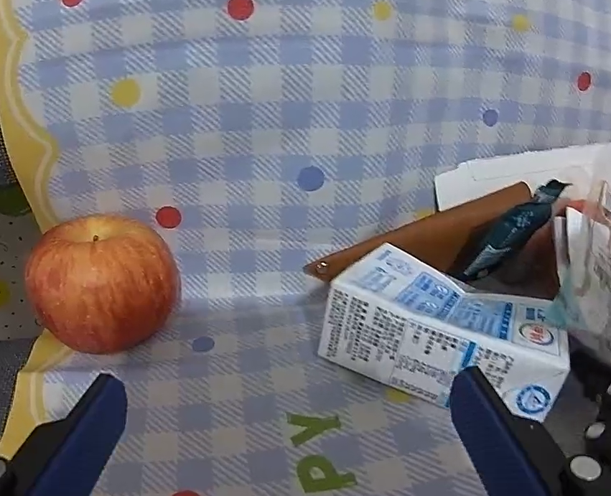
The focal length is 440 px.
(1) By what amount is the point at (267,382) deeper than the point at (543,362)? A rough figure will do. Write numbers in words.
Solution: Five centimetres.
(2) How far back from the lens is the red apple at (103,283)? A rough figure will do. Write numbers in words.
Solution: Nineteen centimetres.
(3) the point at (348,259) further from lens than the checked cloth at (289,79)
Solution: Yes.
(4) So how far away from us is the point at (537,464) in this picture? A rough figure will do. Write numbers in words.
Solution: Seven centimetres.
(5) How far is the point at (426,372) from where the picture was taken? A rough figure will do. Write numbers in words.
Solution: Eighteen centimetres.
